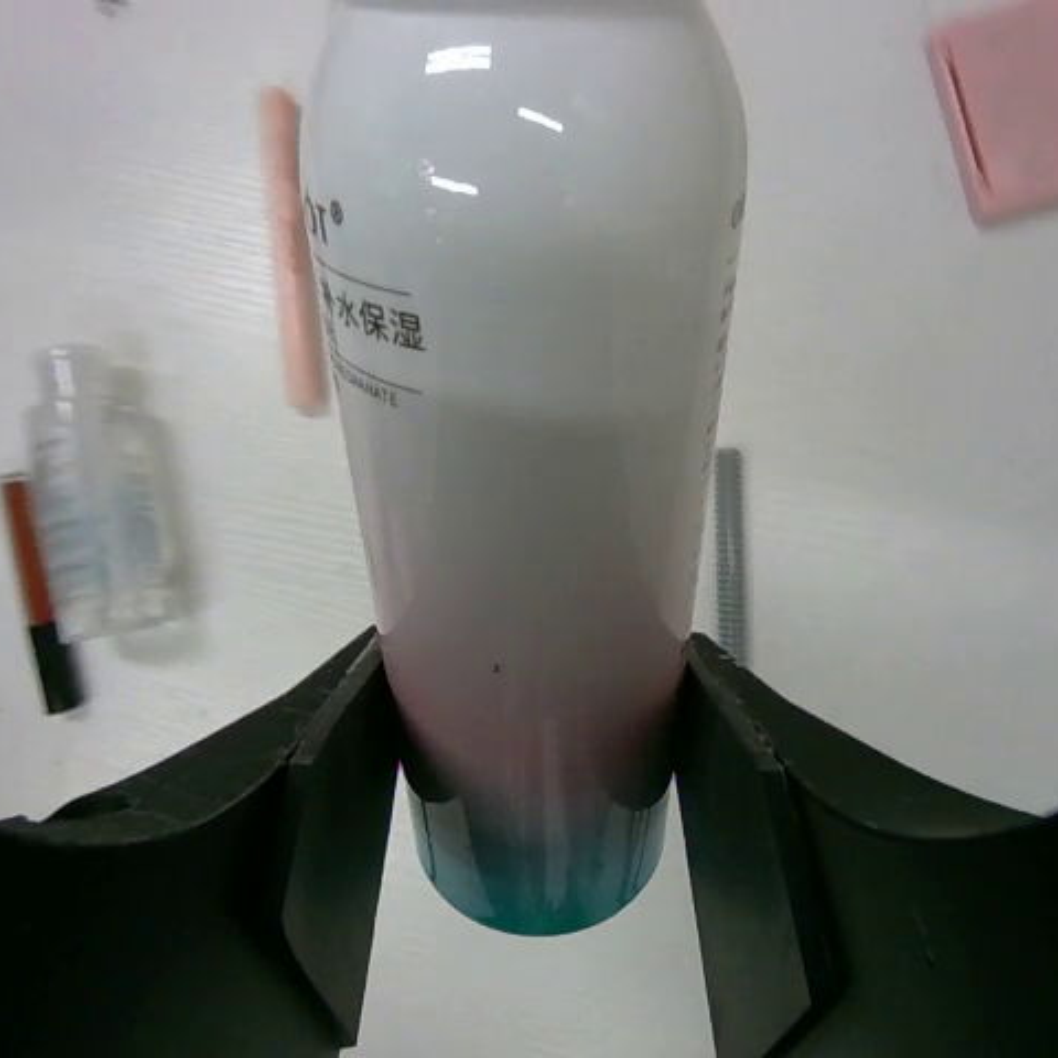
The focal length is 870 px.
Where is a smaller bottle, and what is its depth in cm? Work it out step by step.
Position in the image: (98, 501)
Opposite edges: (69, 346), (123, 632)
Apparent span = √((123 - 69)² + (632 - 346)²) = 291 px
Actual span ≈ 12.4 cm
Depth = focal length × actual span / apparent span = 870 × 12.4 / 291 = 37.1 cm
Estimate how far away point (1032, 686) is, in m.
0.314
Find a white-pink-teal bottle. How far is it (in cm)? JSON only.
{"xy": [525, 166], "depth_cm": 7.2}
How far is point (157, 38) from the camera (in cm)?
36.5
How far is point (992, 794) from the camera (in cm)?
31.6
